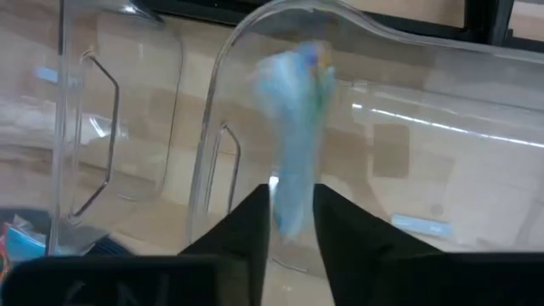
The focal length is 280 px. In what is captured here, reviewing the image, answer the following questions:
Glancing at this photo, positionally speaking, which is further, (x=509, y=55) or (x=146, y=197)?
(x=146, y=197)

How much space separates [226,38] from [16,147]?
221 mm

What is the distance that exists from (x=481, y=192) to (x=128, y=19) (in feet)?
0.91

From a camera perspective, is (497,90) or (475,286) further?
(497,90)

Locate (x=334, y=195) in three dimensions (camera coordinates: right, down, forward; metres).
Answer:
(0.022, 0.015, 0.093)

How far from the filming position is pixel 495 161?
172 millimetres

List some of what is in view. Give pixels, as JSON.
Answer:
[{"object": "light blue bar", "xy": [297, 127]}]

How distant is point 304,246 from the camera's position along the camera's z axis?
204mm

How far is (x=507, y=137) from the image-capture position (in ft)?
0.55

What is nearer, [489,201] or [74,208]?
[489,201]

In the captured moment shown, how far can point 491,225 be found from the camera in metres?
0.18

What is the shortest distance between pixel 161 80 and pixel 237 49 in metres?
0.07

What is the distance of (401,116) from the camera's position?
179 mm

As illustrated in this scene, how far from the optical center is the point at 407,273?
48mm

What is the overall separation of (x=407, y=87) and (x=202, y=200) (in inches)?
6.62

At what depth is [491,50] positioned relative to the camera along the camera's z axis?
0.14 meters

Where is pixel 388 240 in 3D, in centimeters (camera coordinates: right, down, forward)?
(2.7, 2.1, 6.3)

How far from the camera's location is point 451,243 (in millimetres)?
184
